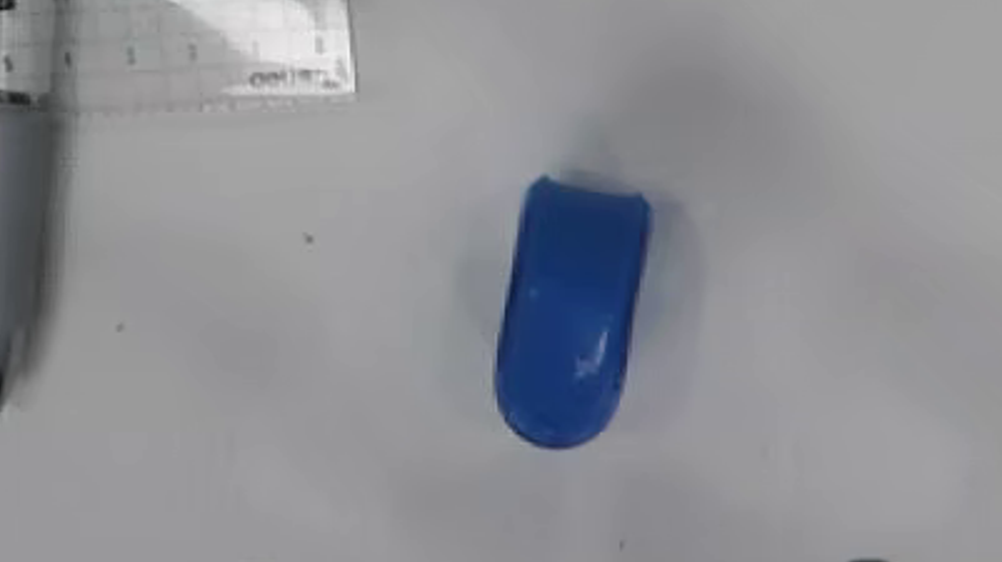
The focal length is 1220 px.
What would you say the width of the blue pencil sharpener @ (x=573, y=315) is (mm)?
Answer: Around 19 millimetres.
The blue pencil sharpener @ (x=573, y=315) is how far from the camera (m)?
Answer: Around 0.18 metres.
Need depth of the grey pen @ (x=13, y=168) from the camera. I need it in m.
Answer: Around 0.20 metres.
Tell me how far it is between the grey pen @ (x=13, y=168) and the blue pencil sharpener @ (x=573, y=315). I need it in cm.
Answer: Around 10 centimetres.
